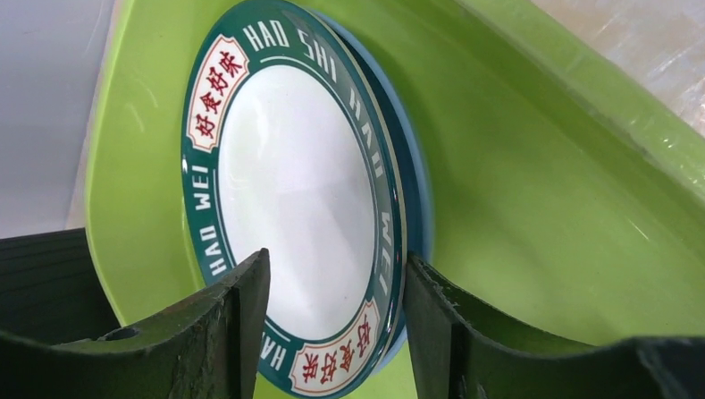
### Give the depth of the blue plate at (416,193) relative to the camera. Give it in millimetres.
Maybe 147 millimetres.

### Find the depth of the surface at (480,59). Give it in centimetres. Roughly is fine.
It's about 17 centimetres away.

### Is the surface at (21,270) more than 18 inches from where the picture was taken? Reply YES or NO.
NO.

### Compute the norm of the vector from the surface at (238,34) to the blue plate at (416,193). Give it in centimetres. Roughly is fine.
Close to 12 centimetres.

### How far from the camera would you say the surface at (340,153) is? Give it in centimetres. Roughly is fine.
18 centimetres from the camera.

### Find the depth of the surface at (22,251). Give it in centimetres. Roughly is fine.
The surface at (22,251) sits about 27 centimetres away.

